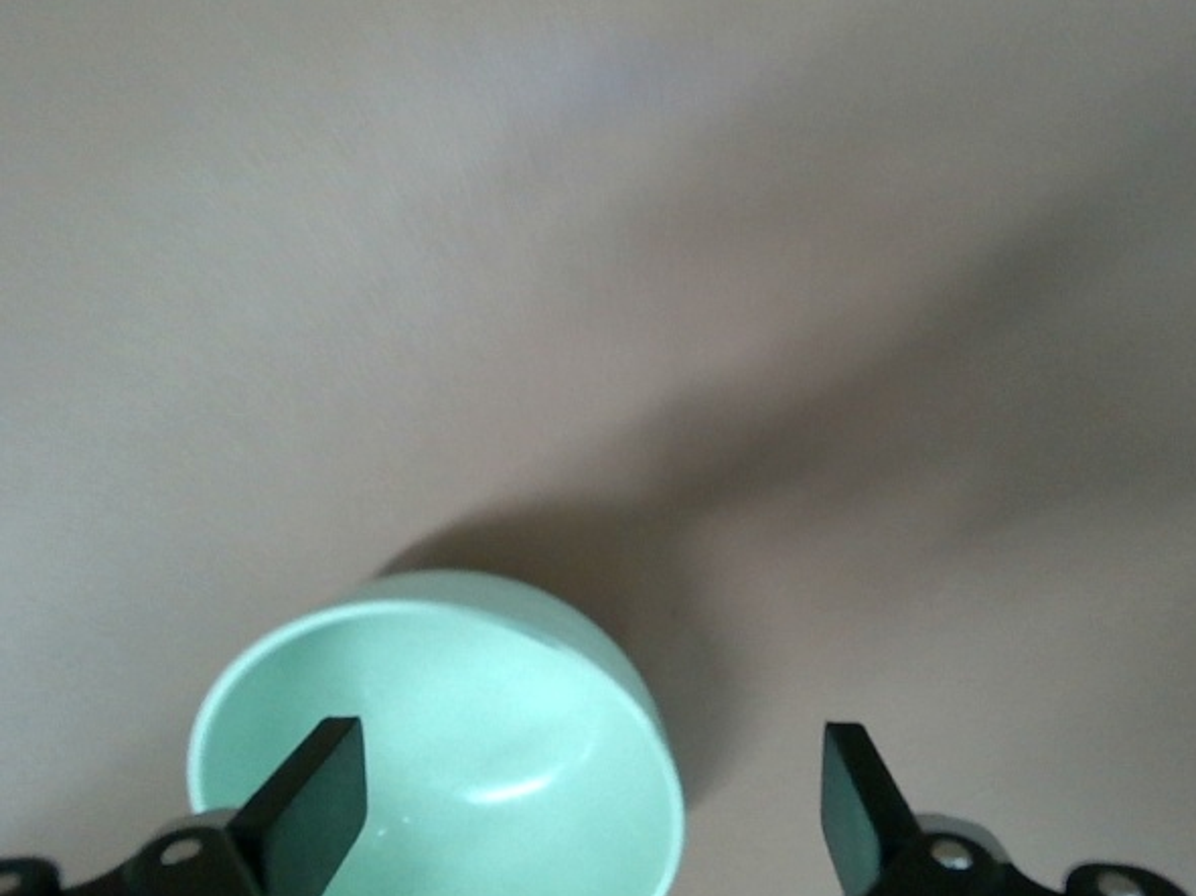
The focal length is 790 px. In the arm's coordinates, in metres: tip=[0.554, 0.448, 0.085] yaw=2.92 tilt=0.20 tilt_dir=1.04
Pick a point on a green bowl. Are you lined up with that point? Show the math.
Green bowl: pixel (530, 805)
Spot straight below the gripper: (633, 560)
Offset right in the image ≈ -0.034 m
Offset up in the image ≈ -0.080 m
Image right, in the arm's axes = (cos(yaw), sin(yaw)) = (cos(2.92), sin(2.92)) = (-0.976, 0.220)
Image up, in the arm's axes = (-sin(yaw), cos(yaw)) = (-0.220, -0.976)
Move = offset right · image right + offset up · image up = -0.034 · (-0.976, 0.220) + (-0.080) · (-0.220, -0.976) = (0.051, 0.071) m
New position = tip + move = (0.554, 0.448) + (0.051, 0.071) = (0.605, 0.519) m
Distance to move = √(0.051² + 0.071²) = 0.087 m
Lined up (within 0.02 m)? 0.087 ≥ 0.02, so no
